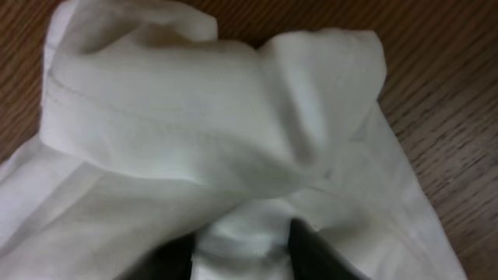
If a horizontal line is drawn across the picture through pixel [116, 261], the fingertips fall above it.
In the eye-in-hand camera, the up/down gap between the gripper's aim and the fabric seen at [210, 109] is 0.049m up.
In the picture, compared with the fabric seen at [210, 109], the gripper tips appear lower.
